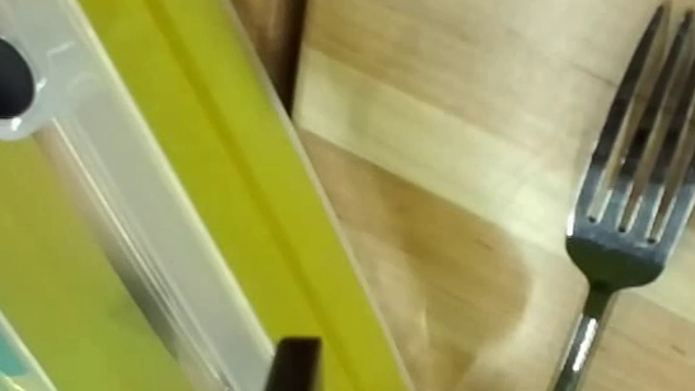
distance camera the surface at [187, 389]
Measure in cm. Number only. 35.5
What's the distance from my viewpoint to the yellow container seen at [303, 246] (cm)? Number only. 24.7
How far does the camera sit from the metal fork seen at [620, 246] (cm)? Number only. 22.5
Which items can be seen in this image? The image shows a metal fork, a yellow-green object with a translucent whitish strip, a wooden surface, and a dark tip at the bottom edge that may be part of the gripper.
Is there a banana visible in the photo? No, there is no banana visible in the photo.
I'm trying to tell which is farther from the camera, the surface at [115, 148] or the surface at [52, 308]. surface at [52, 308]
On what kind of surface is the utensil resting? The utensil is resting on a light brown wooden surface.
